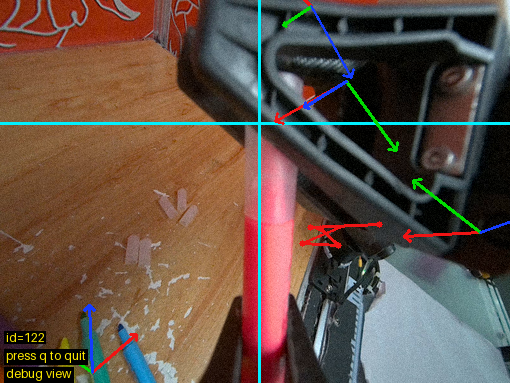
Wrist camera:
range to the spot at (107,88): 48 centimetres.
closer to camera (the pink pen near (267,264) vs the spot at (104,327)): The pink pen near (267,264).
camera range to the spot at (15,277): 25 centimetres.
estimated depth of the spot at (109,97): 47 centimetres.
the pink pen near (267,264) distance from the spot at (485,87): 8 centimetres.
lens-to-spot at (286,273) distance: 7 centimetres.
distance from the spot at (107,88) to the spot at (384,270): 74 centimetres.
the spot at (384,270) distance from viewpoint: 50 centimetres.
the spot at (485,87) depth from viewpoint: 6 centimetres.
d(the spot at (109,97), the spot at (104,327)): 43 centimetres.
